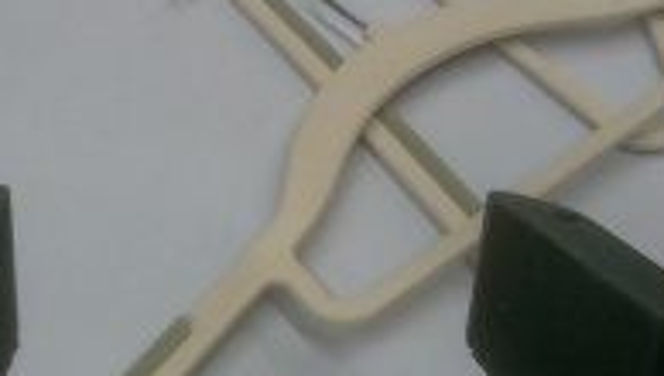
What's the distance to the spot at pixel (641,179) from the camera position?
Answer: It's roughly 215 millimeters from the lens.
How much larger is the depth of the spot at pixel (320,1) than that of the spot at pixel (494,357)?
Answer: About 161 millimeters.
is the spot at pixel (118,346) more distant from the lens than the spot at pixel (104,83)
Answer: no
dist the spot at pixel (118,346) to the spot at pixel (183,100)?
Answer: Approximately 86 millimeters.
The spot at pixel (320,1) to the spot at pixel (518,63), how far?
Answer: Roughly 68 millimeters in a straight line.
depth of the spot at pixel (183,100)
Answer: Depth: 233 millimeters.
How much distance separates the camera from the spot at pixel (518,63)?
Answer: The depth is 240 millimeters.
